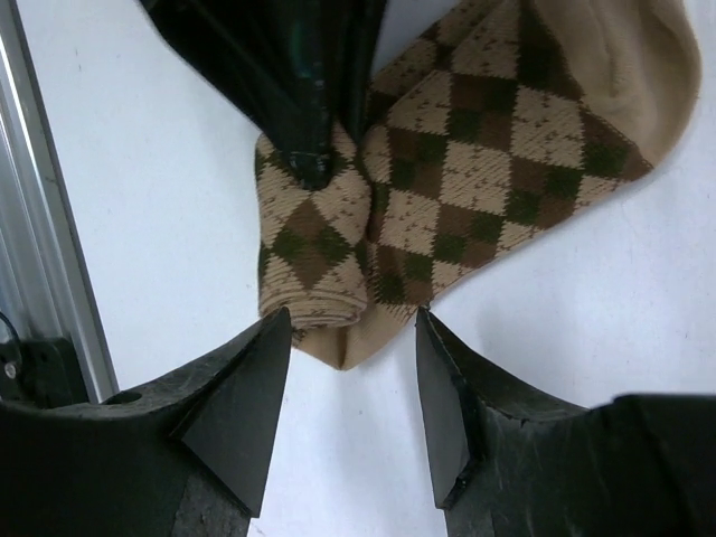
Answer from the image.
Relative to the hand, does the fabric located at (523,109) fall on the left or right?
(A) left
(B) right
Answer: B
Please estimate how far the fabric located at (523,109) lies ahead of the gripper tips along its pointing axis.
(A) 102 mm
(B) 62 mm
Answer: B
